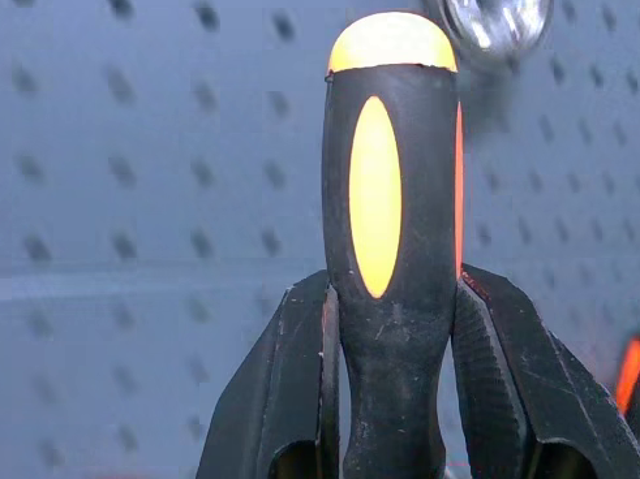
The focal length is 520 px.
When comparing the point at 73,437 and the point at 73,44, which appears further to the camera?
the point at 73,437

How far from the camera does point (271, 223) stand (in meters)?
0.19

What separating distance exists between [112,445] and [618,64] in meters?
0.27

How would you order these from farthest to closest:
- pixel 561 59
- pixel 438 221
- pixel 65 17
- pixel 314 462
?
pixel 561 59 > pixel 65 17 > pixel 438 221 > pixel 314 462

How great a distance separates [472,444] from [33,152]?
0.15 m

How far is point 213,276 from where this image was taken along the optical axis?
190 millimetres

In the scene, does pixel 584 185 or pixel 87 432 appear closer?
pixel 87 432

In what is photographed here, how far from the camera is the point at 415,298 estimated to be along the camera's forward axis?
0.09 m

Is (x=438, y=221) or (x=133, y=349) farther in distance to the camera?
(x=133, y=349)

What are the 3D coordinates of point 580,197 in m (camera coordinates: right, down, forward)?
(0.125, -0.020, 0.240)

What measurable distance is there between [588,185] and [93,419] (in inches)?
9.30

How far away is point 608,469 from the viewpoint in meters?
0.06

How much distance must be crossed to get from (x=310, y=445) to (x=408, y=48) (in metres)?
0.06

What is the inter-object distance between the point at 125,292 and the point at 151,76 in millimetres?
73

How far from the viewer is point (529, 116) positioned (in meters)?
0.21

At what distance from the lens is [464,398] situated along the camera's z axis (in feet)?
0.26

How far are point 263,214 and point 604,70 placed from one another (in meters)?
0.17

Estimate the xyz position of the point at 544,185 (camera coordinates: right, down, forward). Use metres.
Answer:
(0.102, -0.025, 0.229)

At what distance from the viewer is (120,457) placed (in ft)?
0.64

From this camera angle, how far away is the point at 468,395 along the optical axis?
0.08 metres

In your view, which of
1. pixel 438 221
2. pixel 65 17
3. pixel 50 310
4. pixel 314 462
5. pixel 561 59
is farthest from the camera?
pixel 561 59

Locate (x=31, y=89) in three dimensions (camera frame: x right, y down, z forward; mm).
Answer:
(-85, -45, 155)

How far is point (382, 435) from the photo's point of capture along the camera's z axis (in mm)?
91
